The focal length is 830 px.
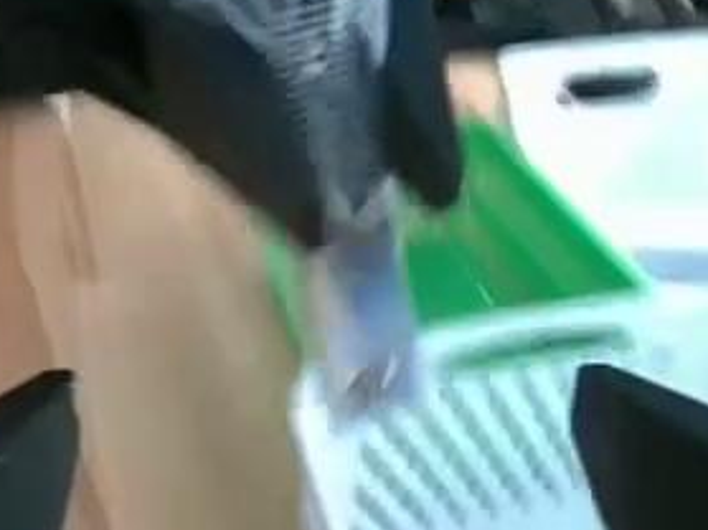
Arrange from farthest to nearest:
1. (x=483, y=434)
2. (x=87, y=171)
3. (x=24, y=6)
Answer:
1. (x=87, y=171)
2. (x=483, y=434)
3. (x=24, y=6)

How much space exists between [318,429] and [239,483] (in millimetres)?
98

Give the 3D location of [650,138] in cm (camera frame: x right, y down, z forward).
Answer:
(14.6, -6.3, 42.7)

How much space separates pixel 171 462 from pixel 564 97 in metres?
0.248

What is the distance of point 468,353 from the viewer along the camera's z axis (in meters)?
0.221

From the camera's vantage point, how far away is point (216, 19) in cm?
10.5

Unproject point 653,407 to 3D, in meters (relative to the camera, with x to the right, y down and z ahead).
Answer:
(0.032, 0.016, 0.095)

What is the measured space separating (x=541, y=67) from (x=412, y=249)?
10.1cm

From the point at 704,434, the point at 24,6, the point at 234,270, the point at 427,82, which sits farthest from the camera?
the point at 234,270

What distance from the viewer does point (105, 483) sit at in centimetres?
26.7

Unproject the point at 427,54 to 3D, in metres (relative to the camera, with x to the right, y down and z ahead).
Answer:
(0.009, -0.028, 0.110)

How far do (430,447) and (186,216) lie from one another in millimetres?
197

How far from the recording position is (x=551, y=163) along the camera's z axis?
41.6 centimetres

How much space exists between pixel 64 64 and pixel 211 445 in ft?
0.576

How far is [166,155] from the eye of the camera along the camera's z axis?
425 millimetres

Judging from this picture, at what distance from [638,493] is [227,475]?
200 mm

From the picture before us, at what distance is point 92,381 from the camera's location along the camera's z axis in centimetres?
30.0

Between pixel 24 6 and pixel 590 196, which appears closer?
pixel 24 6

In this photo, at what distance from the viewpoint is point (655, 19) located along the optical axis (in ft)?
9.071

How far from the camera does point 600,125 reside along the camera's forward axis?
1.359 feet

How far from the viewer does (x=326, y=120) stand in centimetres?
10.6

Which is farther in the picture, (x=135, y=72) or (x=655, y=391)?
(x=135, y=72)

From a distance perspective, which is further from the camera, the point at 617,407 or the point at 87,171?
the point at 87,171
